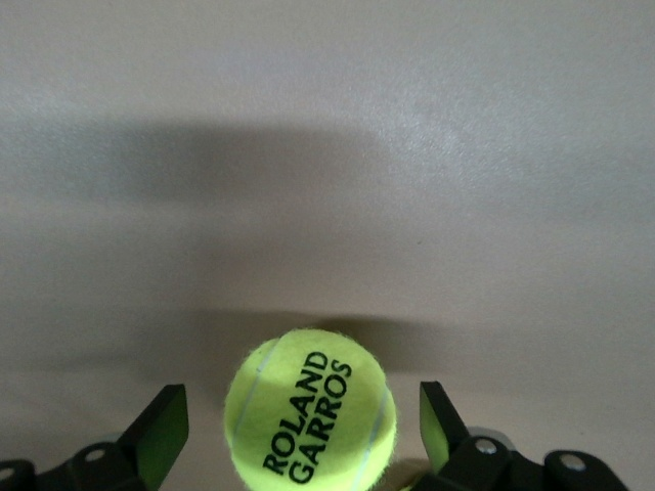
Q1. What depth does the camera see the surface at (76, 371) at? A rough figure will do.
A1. 19 cm.

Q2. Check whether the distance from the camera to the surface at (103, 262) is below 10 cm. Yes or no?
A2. No.

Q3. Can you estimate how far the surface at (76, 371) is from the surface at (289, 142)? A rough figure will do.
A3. 15 cm.

